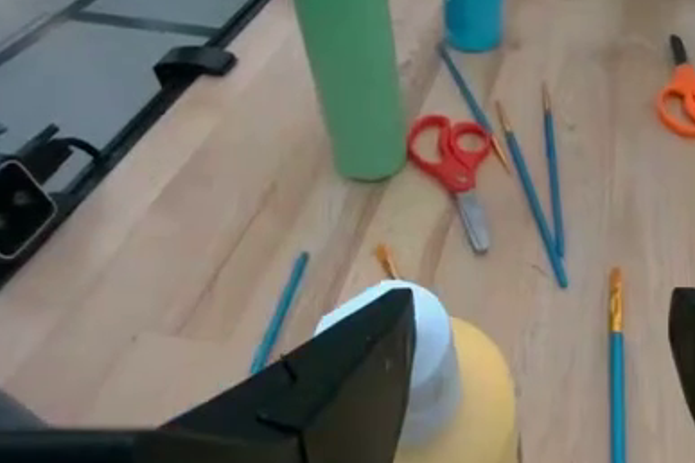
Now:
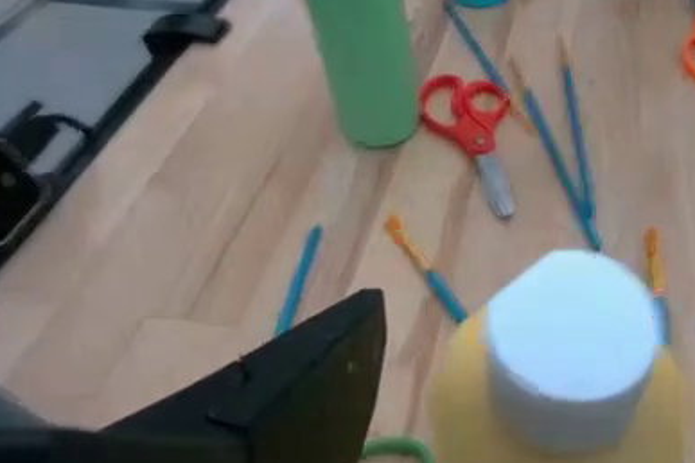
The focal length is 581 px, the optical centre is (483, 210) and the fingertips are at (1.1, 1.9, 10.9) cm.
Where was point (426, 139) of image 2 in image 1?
[412, 174]
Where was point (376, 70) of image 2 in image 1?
[367, 111]
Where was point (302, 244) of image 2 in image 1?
[290, 269]
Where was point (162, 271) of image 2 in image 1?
[158, 288]
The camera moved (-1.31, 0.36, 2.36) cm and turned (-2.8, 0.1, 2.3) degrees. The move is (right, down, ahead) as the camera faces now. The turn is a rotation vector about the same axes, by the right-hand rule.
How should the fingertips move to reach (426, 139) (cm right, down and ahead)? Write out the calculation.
Match in image 1: (412, 174)
Lens distortion: small
Without the rotation = (412, 174) rotated by (2.8, -0.1, -2.3) degrees = (409, 148)
Shift in x = 409 − 426 = -17 px
Pixels from centre = 409 − 483 = -74 px
Depth = (focal length × move right − pixels from centre × move ahead) / shift = (581 × (-1.31) − (-74) × 2.36) / (-17) = (-761.11 − (-174.64)) / (-17) = -586.47 / (-17) = 34.5 cm
Right of the camera = (x − centre x) × depth / focal length = (426 − 483) × 34.5 / 581 = -3.4 cm
Down from the camera = (y − centre y) × depth / focal length = (139 − 210) × 34.5 / 581 = -4.2 cm
Offset = (right, down, depth) − fingertips = (-3.4, -4.2, 34.5) − (1.1, 1.9, 10.9) = (-4.5, -6.1, 23.6) cm
Between the fingers? no
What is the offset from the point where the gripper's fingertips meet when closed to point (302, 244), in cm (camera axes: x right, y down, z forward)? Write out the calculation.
Match in image 1: (290, 269)
Lens distortion: small
Without the rotation = (290, 269) rotated by (2.8, -0.1, -2.3) degrees = (292, 248)
Shift in x = 292 − 302 = -10 px
Pixels from centre = 292 − 483 = -191 px
Depth = (focal length × move right − pixels from centre × move ahead) / shift = (581 × (-1.31) − (-191) × 2.36) / (-10) = (-761.11 − (-450.76)) / (-10) = -310.35 / (-10) = 31.0 cm
Right of the camera = (x − centre x) × depth / focal length = (302 − 483) × 31.0 / 581 = -9.7 cm
Down from the camera = (y − centre y) × depth / focal length = (244 − 210) × 31.0 / 581 = 1.8 cm
Offset = (right, down, depth) − fingertips = (-9.7, 1.8, 31.0) − (1.1, 1.9, 10.9) = (-10.8, -0.1, 20.1) cm
Between the fingers? no
